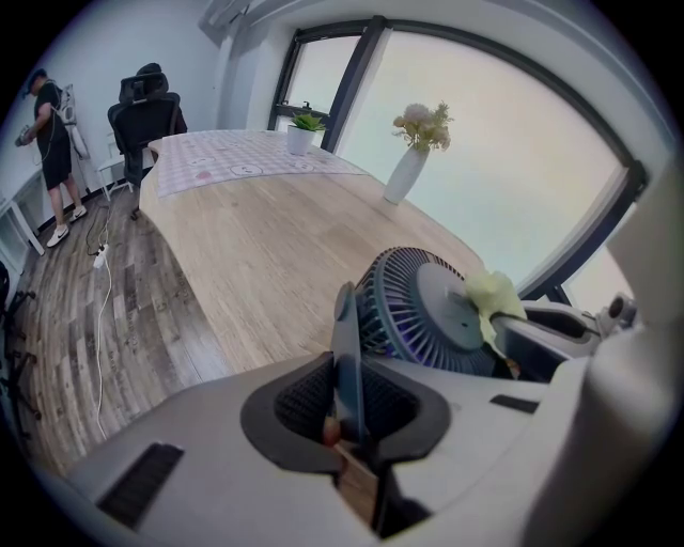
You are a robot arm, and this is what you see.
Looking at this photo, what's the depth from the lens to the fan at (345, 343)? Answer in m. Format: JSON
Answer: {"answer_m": 0.109}
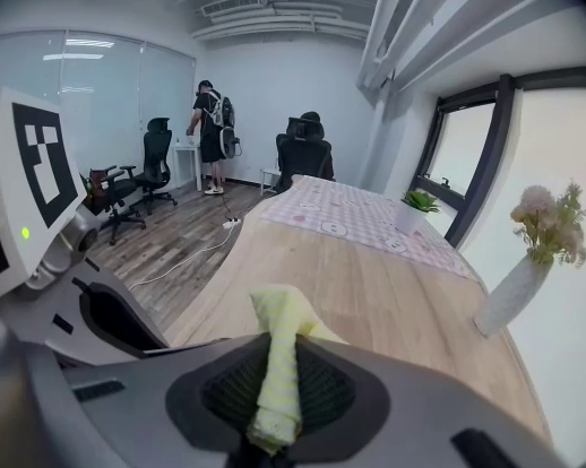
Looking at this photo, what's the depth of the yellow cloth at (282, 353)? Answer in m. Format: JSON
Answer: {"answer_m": 0.089}
